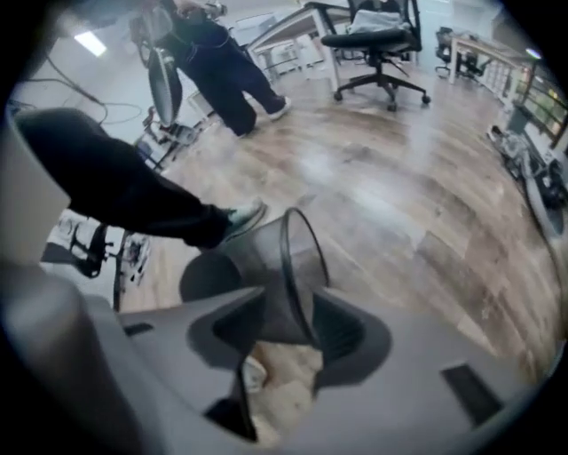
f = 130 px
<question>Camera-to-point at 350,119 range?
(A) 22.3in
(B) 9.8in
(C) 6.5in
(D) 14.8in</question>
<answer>(A)</answer>
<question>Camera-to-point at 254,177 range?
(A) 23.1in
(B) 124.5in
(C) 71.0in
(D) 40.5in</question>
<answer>(A)</answer>
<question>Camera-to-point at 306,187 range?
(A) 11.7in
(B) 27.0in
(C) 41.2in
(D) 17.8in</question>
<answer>(D)</answer>
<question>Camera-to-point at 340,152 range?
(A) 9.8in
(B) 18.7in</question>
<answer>(B)</answer>
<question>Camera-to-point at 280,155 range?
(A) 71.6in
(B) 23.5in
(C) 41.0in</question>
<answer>(B)</answer>
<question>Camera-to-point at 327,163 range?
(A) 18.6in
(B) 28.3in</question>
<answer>(A)</answer>
